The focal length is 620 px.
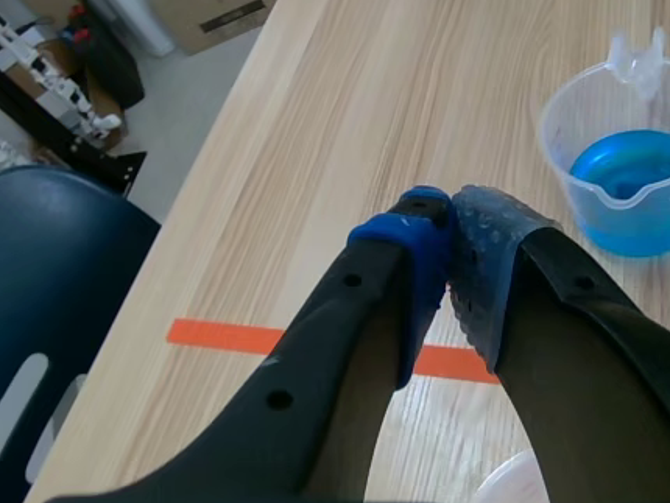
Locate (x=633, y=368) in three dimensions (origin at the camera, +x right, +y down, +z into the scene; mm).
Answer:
(35, 14, 70)

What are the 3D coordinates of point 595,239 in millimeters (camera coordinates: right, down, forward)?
(154, -7, 351)

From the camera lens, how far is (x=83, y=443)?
46.5 cm

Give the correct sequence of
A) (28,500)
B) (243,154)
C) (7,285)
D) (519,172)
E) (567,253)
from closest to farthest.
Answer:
(567,253) < (519,172) < (28,500) < (243,154) < (7,285)

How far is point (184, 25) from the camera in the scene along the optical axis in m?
2.157

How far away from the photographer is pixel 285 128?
1.852ft

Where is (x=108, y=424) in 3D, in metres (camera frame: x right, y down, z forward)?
(-0.163, 0.125, 0.464)

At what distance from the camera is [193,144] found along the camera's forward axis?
6.338 ft

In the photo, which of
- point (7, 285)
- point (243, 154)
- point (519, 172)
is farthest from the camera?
point (7, 285)

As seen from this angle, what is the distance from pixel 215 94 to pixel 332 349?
6.789 ft

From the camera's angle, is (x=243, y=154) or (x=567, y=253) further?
(x=243, y=154)

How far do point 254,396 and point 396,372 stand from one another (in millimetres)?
41

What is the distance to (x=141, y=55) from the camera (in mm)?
2413

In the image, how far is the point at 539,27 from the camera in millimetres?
493

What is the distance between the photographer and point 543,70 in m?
0.464

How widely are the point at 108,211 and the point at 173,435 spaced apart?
0.975ft

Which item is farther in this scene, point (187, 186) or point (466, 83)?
point (187, 186)

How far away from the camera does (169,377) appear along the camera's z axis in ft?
1.517

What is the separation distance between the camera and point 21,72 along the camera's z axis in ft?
6.005

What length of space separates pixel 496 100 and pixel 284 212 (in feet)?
0.630

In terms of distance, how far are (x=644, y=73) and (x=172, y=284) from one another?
1.255 feet

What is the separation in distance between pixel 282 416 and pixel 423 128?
17.39 inches

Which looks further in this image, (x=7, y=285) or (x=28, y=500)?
(x=7, y=285)
